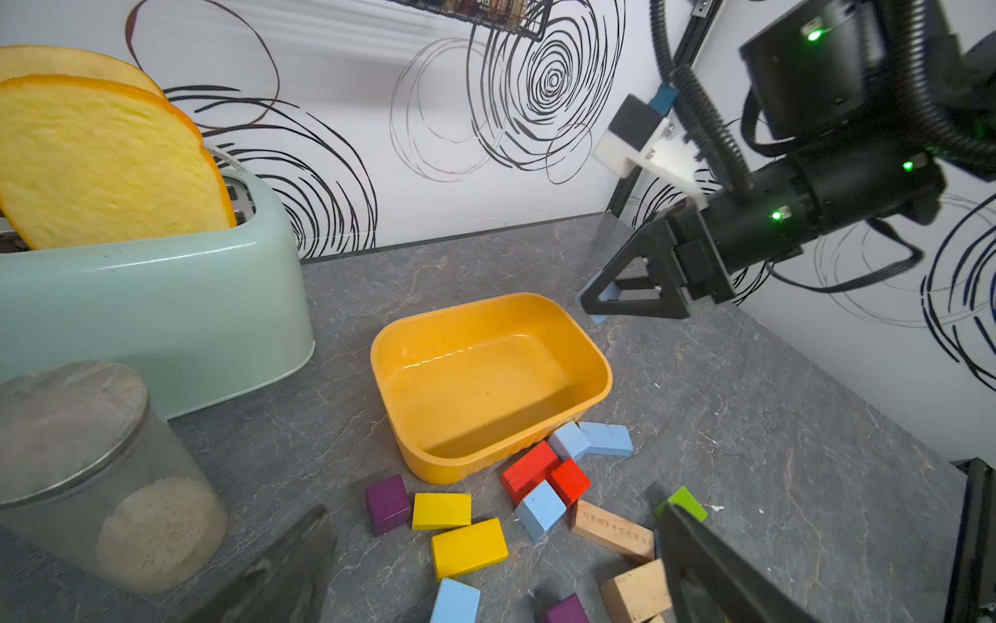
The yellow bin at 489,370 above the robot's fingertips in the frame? Yes.
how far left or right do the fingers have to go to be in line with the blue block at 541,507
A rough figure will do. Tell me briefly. Maybe 0.04 meters right.
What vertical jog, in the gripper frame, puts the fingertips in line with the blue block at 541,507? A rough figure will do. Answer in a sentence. Go 0.19 meters down.
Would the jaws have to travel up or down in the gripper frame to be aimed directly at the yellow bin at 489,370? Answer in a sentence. It's down in the gripper's frame.
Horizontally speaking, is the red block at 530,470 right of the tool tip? yes
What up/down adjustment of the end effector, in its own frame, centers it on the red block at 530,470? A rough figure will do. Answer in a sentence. Shift 0.19 meters down.
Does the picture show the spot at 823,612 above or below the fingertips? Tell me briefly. In the picture, the spot at 823,612 is below the fingertips.
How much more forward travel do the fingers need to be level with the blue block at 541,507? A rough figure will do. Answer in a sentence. That'd be 0.14 meters.
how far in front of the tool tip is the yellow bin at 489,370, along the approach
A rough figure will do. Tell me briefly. About 0.29 meters, forward only.
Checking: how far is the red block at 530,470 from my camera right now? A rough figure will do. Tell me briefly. Around 0.34 meters.
